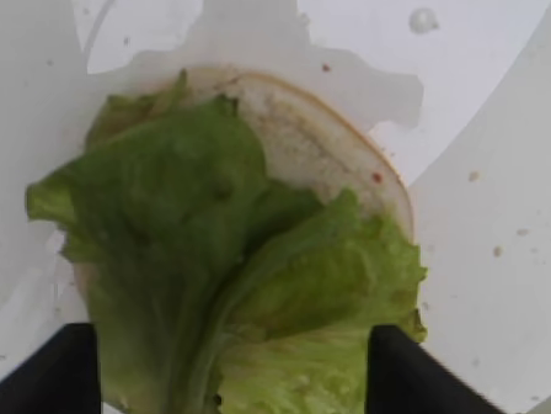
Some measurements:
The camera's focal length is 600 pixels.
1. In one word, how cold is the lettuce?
I can't tell the lettuce's temperature from a photo.
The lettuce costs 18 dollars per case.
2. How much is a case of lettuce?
A case of lettuce costs 18 dollars.
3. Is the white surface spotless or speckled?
The white surface is speckled with small spots and crumbs.
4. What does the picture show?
Green lettuce lies over a round, pale, brown-edged piece of food on a white surface, with dark gripper fingers at the bottom edge.
